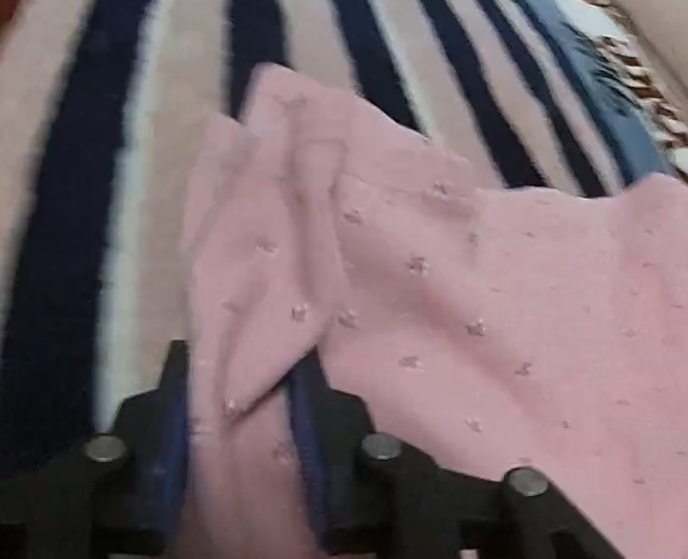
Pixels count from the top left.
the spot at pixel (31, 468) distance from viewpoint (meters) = 0.10
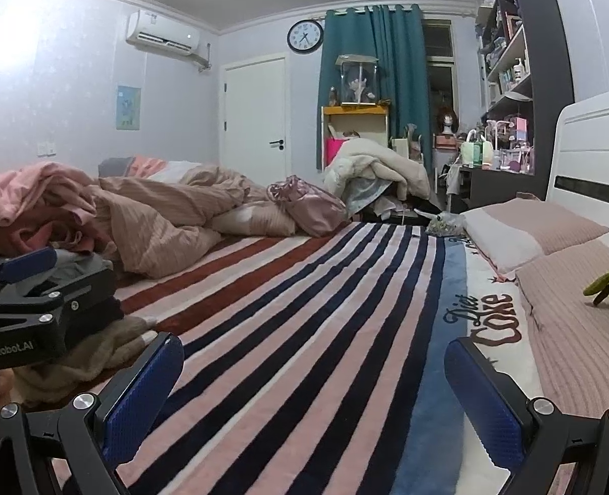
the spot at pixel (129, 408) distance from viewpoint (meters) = 0.07
